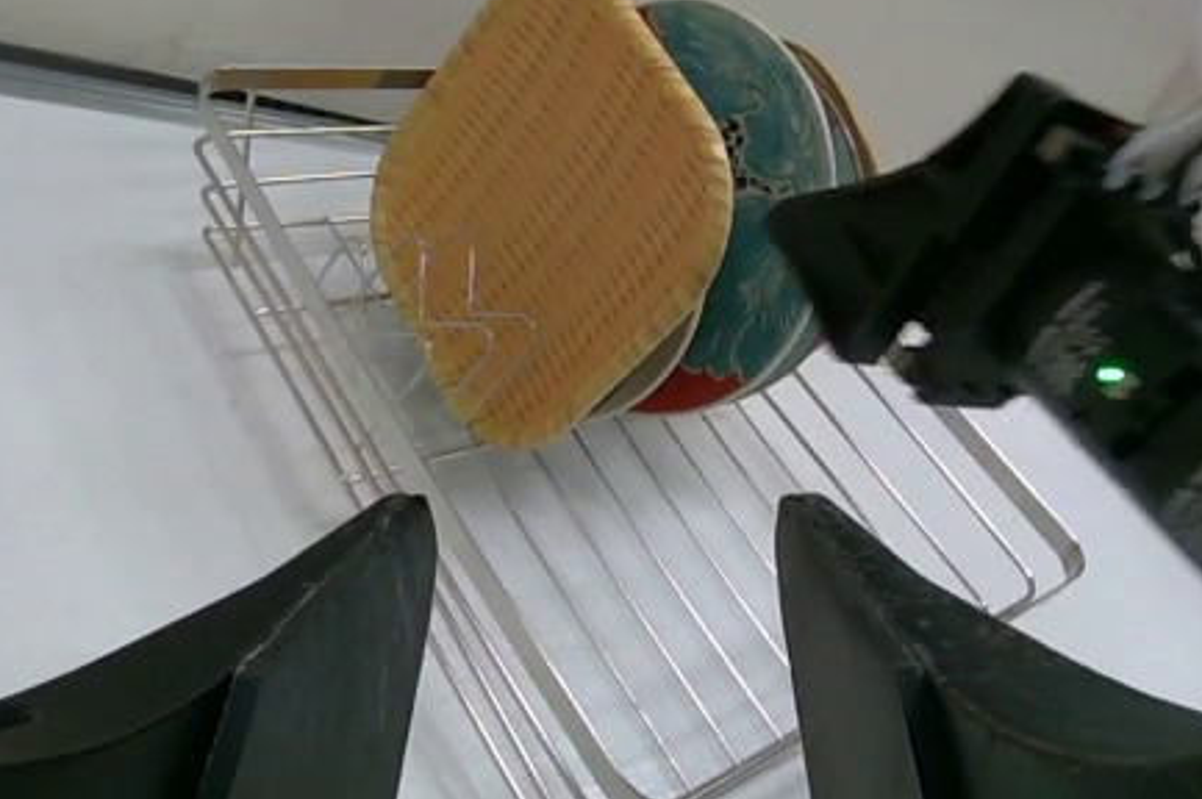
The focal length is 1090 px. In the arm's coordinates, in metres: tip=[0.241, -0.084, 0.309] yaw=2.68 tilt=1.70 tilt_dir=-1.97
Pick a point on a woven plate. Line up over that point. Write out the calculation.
Woven plate: pixel (553, 198)
Going straight down, the gripper lands: below the picture
Offset right in the picture ≈ 0.032 m
Offset up in the picture ≈ 0.325 m
Picture right, in the arm's axes = (cos(yaw), sin(yaw)) = (cos(2.68), sin(2.68)) = (-0.895, 0.445)
Picture up, in the arm's axes = (-sin(yaw), cos(yaw)) = (-0.445, -0.895)
Move = offset right × picture right + offset up × picture up = 0.032 × (-0.895, 0.445) + 0.325 × (-0.445, -0.895) = (-0.173, -0.277) m
Target = tip + move = (0.241, -0.084) + (-0.173, -0.277) = (0.068, -0.361) m
Distance to move = √((-0.173)² + (-0.277)²) = 0.327 m
Lined up before moving (within 0.02 m)? 0.327 ≥ 0.02, so no
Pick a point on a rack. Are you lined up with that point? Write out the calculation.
Rack: pixel (609, 639)
Going straight down, the gripper lands: below the picture
Offset right in the picture ≈ 0.121 m
Offset up in the picture ≈ 0.203 m
Picture right, in the arm's axes = (cos(yaw), sin(yaw)) = (cos(2.68), sin(2.68)) = (-0.895, 0.445)
Picture up, in the arm's axes = (-sin(yaw), cos(yaw)) = (-0.445, -0.895)
Move = offset right × picture right + offset up × picture up = 0.121 × (-0.895, 0.445) + 0.203 × (-0.445, -0.895) = (-0.199, -0.128) m
Target = tip + move = (0.241, -0.084) + (-0.199, -0.128) = (0.042, -0.212) m
Distance to move = √((-0.199)² + (-0.128)²) = 0.237 m
Lined up (within 0.02 m)? 0.237 ≥ 0.02, so no
